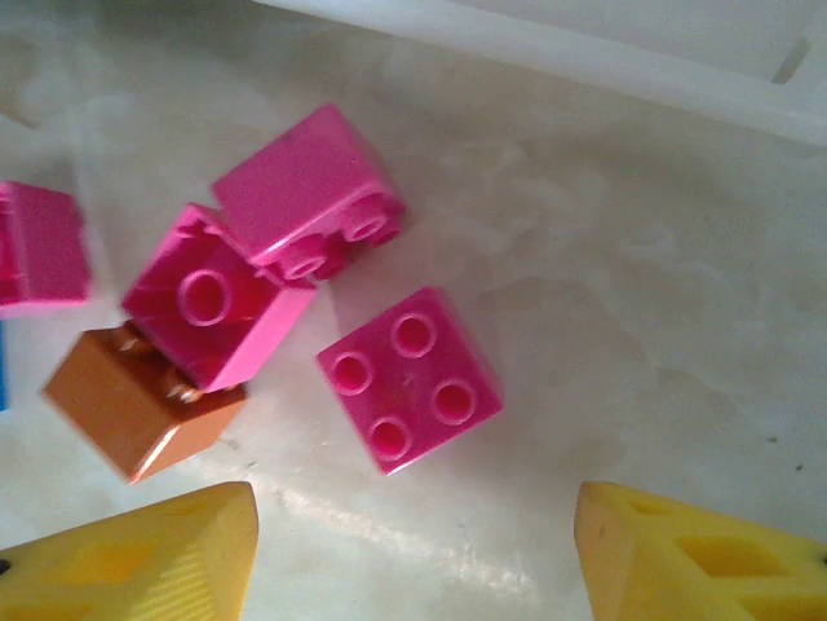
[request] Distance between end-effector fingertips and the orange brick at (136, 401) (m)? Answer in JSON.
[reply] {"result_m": 0.066}
